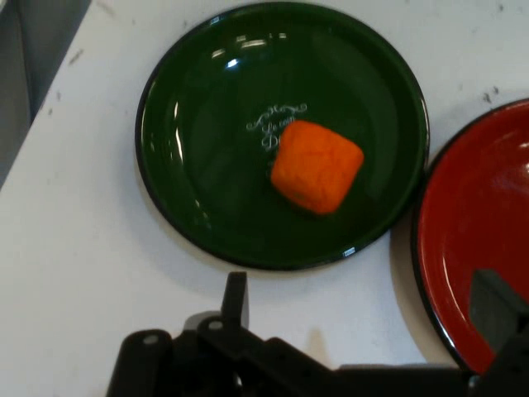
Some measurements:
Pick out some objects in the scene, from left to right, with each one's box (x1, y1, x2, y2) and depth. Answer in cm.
- green plate: [136, 2, 429, 270], 41.9 cm
- orange cube: [271, 121, 365, 214], 34.6 cm
- red plate: [412, 100, 529, 373], 37.4 cm

